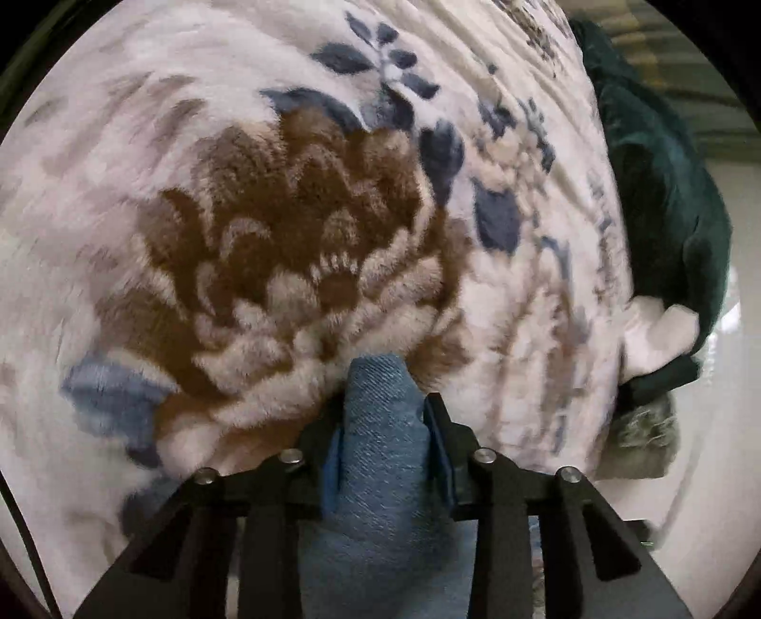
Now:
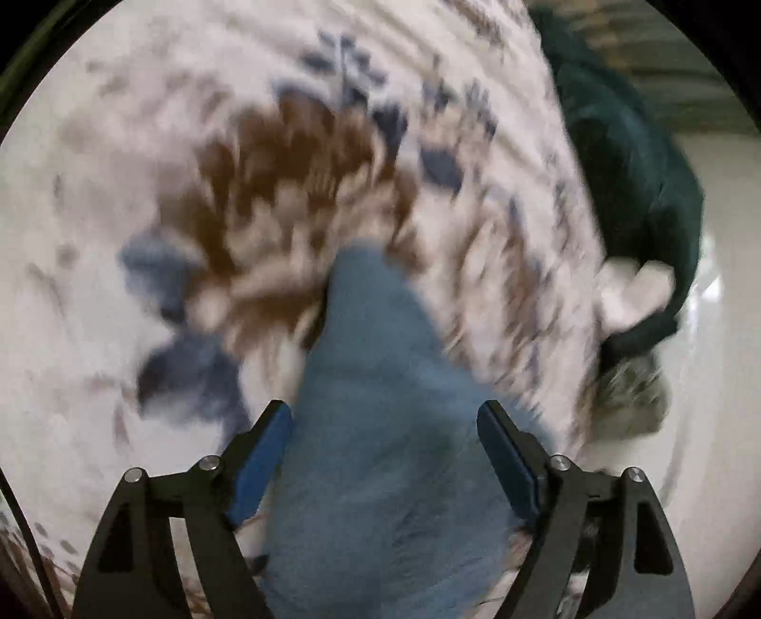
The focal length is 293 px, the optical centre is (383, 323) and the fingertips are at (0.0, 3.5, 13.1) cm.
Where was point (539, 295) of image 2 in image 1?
[577, 357]
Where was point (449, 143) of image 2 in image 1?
[507, 179]
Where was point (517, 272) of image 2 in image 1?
[561, 337]
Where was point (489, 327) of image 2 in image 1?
[525, 409]
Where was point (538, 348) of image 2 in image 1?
[567, 413]
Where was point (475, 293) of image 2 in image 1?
[519, 375]
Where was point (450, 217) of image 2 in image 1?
[503, 285]
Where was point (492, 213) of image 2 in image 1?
[549, 272]
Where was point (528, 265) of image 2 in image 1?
[571, 325]
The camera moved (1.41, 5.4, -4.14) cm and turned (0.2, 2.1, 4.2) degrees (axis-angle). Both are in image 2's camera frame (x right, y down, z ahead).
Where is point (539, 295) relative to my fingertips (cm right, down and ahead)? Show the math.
Match in image 1: (577, 357)
Lens distortion: too large to triangulate
Depth ≈ 30.6 cm
Right of the camera ≈ 18.3 cm
Down from the camera ≈ -3.2 cm
Offset = (right, down, depth) - fingertips = (18.3, -3.2, 30.6) - (0.0, 3.5, 13.1) = (18.3, -6.7, 17.5) cm
Would closing now pinch that exact spot? no
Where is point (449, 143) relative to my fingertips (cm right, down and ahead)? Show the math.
Match in image 1: (507, 179)
Lens distortion: too large to triangulate
Depth ≈ 21.6 cm
Right of the camera ≈ 5.8 cm
Down from the camera ≈ -15.7 cm
Offset = (right, down, depth) - fingertips = (5.8, -15.7, 21.6) - (0.0, 3.5, 13.1) = (5.8, -19.2, 8.5) cm
Would closing now pinch that exact spot? no
